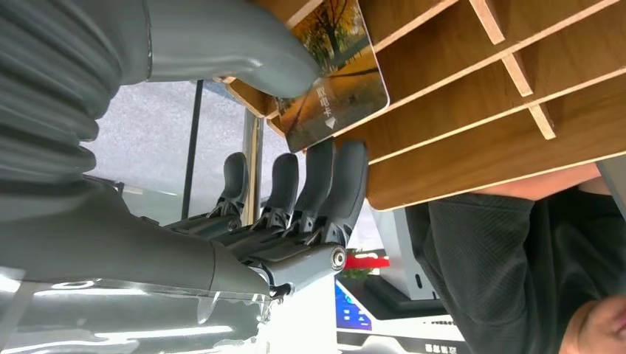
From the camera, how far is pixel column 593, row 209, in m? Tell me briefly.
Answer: It's about 0.57 m away.
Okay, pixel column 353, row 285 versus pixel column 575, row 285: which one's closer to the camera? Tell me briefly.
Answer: Pixel column 575, row 285 is closest.
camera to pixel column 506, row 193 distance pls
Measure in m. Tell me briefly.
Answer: Looks like 0.47 m.
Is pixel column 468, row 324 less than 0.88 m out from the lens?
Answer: Yes.
